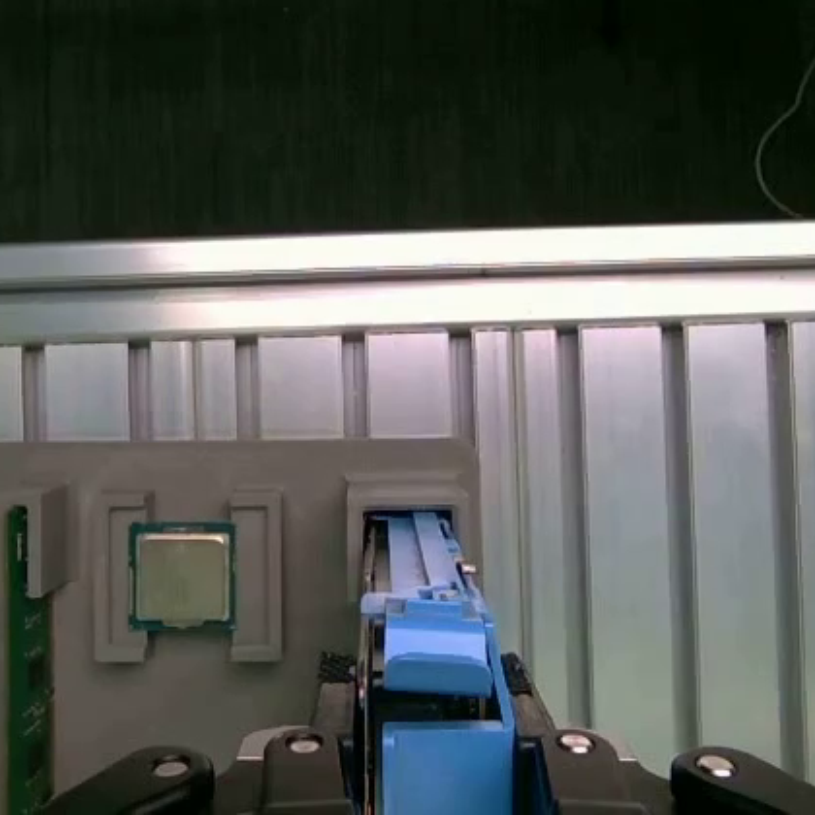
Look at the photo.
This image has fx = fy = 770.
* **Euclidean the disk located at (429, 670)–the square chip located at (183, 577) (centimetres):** 16
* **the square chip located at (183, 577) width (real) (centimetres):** 4
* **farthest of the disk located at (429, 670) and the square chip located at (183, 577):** square chip
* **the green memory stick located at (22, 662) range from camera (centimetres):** 25
